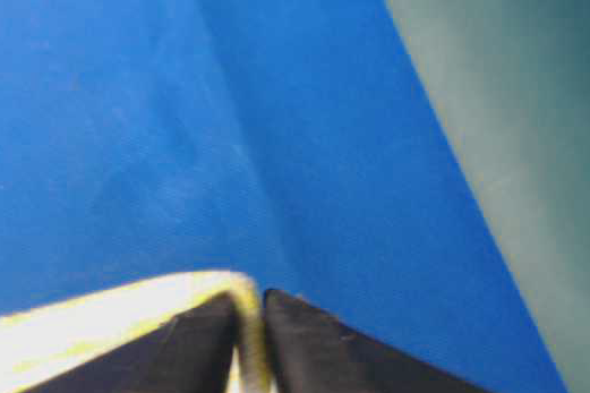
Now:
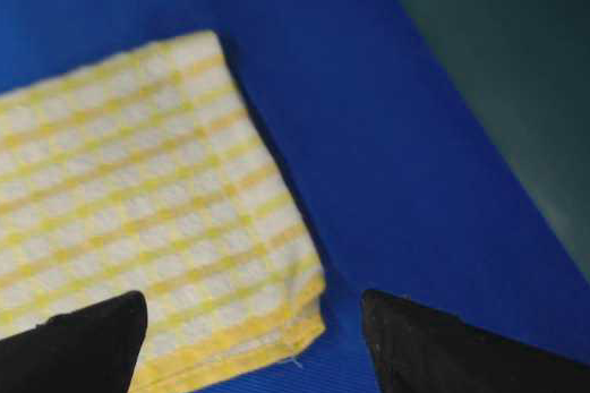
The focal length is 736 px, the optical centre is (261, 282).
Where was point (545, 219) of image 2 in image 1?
[557, 375]
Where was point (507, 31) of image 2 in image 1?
[538, 159]
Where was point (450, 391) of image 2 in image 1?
on the gripper
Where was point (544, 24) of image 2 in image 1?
[575, 155]
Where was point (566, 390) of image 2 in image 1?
on the gripper
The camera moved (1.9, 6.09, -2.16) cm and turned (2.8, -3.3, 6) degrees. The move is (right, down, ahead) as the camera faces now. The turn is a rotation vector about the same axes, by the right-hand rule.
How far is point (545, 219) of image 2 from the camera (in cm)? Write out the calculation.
Same point in image 1: (557, 375)
Lens distortion: small
Corrected for the turn = (557, 375) rotated by (-2.8, 3.3, -6) degrees = (620, 380)
Shift in y = 380 - 219 = 161 px
Pixels from centre = 380 - 282 = 98 px
Depth = (focal length * move down - pixels from centre * move ahead) / shift = (736 * 6.09 - 98 * (-2.16)) / 161 = (4482.24 - (-211.68)) / 161 = 4693.92 / 161 = 29.2 cm
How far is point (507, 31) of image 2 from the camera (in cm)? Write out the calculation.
Same point in image 1: (538, 159)
Lens distortion: small
Corrected for the turn = (538, 159) rotated by (-2.8, 3.3, -6) degrees = (572, 162)
Shift in y = 162 - 31 = 131 px
Pixels from centre = 162 - 282 = -120 px
Depth = (focal length * move down - pixels from centre * move ahead) / shift = (736 * 6.09 - (-120) * (-2.16)) / 131 = (4482.24 - 259.2) / 131 = 4223.04 / 131 = 32.2 cm
